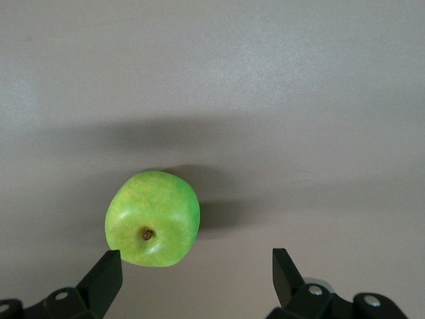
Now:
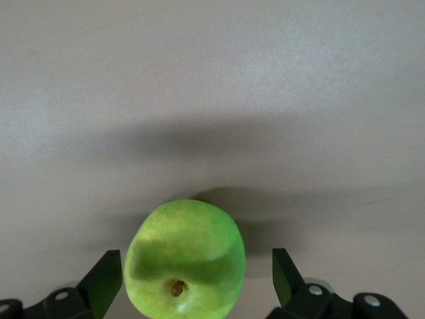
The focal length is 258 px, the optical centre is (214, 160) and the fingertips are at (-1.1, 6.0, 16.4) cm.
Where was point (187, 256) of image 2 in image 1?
[157, 208]
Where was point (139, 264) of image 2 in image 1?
[119, 214]
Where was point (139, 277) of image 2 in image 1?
[119, 224]
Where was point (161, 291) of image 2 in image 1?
[135, 236]
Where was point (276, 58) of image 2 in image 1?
[233, 67]
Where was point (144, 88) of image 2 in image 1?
[126, 80]
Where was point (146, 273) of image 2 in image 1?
[124, 221]
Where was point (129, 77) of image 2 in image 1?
[114, 70]
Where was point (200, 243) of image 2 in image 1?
[167, 200]
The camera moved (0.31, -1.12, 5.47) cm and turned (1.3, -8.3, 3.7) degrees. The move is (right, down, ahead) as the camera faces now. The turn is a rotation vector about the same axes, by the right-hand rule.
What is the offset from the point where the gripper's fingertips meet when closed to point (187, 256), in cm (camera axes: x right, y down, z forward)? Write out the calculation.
Same point in image 1: (157, 208)
Lens distortion: small
Corrected for the turn = (157, 208) rotated by (-1.3, 8.3, -3.7) degrees = (198, 215)
Parallax in y = 215 - 256 = -41 px
Pixels from centre = 215 - 160 = 55 px
Depth = (focal length * move down - pixels from centre * move ahead) / parallax = (258 * (-1.12) - 55 * 5.47) / (-41) = (-288.96 - 300.85) / (-41) = -589.81 / (-41) = 14.4 cm
Right of the camera = (x - centre x) * depth / focal length = (187 - 214) * 14.4 / 258 = -1.5 cm
Down from the camera = (y - centre y) * depth / focal length = (256 - 160) * 14.4 / 258 = 5.4 cm
Offset = (right, down, depth) - fingertips = (-1.5, 5.4, 14.4) - (-1.1, 6.0, 16.4) = (-0.4, -0.6, -2.0) cm
Between the fingers? yes
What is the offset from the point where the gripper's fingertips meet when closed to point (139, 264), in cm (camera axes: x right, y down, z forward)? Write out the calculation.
Same point in image 1: (119, 214)
Lens distortion: small
Corrected for the turn = (119, 214) rotated by (-1.3, 8.3, -3.7) degrees = (163, 222)
Parallax in y = 222 - 264 = -42 px
Pixels from centre = 222 - 160 = 62 px
Depth = (focal length * move down - pixels from centre * move ahead) / parallax = (258 * (-1.12) - 62 * 5.47) / (-42) = (-288.96 - 339.14) / (-42) = -628.1 / (-42) = 15.0 cm
Right of the camera = (x - centre x) * depth / focal length = (139 - 214) * 15.0 / 258 = -4.4 cm
Down from the camera = (y - centre y) * depth / focal length = (264 - 160) * 15.0 / 258 = 6.0 cm
Offset = (right, down, depth) - fingertips = (-4.4, 6.0, 15.0) - (-1.1, 6.0, 16.4) = (-3.3, 0.0, -1.4) cm
Between the fingers? maybe
